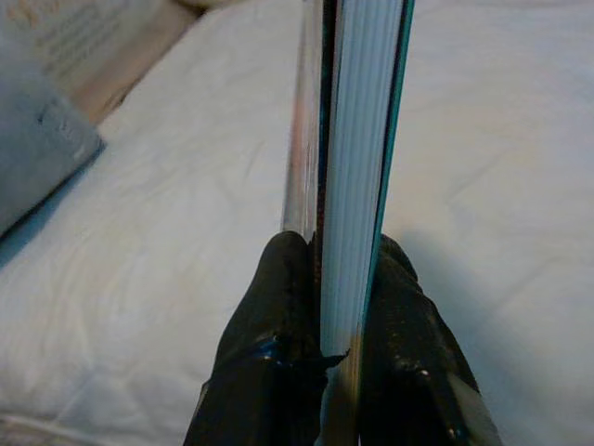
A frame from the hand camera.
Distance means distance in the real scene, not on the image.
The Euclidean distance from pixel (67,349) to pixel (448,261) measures 366 mm.
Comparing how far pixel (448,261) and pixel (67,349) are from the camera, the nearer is pixel (448,261).
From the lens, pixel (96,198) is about 526 mm away.
